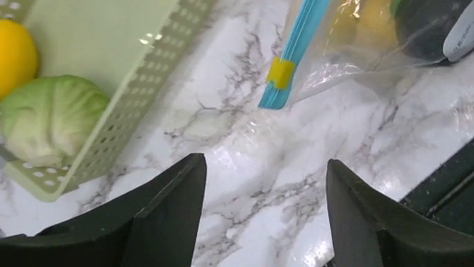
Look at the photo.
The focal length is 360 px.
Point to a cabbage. column 51, row 118
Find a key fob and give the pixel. Not in frame
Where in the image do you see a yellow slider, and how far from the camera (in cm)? column 278, row 72, 17.9 centimetres
